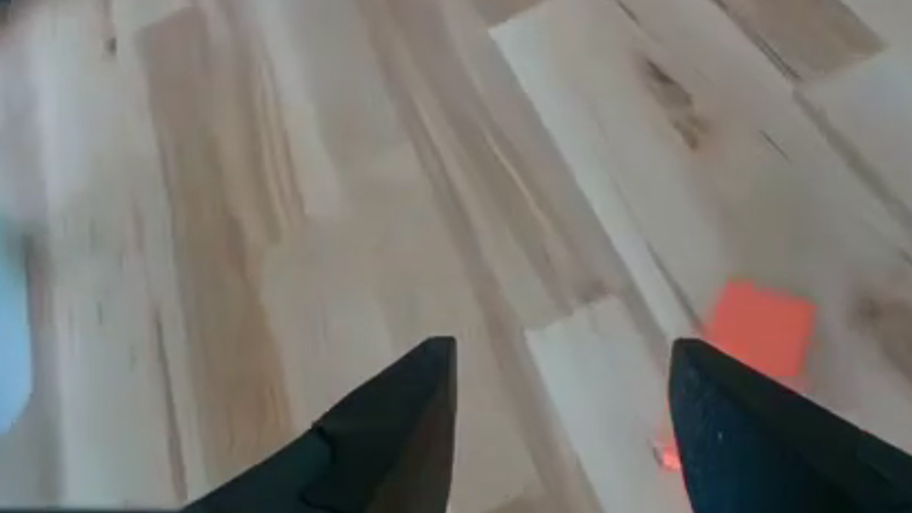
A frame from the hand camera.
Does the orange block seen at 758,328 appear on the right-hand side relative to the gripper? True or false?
true

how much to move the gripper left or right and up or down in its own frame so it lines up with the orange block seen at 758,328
6.7 cm to the right, 4.4 cm down

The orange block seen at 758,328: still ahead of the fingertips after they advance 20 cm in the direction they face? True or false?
false

